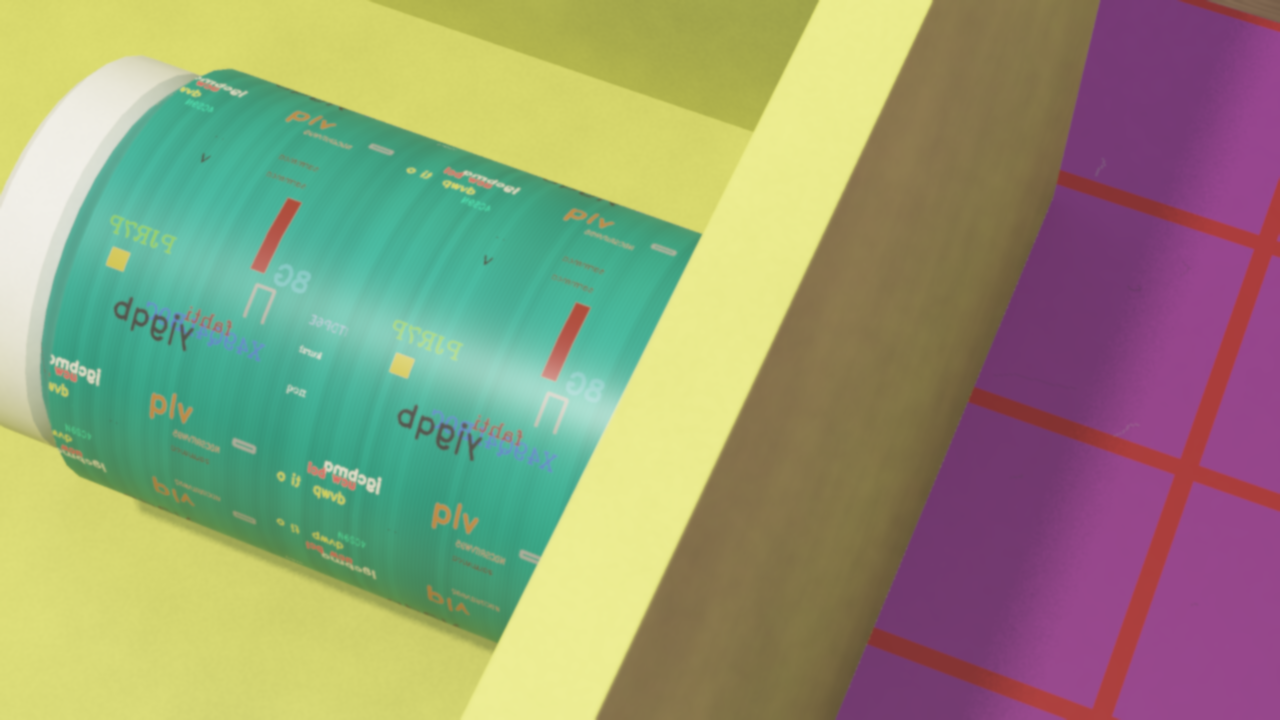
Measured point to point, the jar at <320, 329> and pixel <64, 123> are 0.065 metres apart.
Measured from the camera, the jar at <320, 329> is 0.408 metres away.
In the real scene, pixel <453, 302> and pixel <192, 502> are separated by 0.065 metres, point to point.
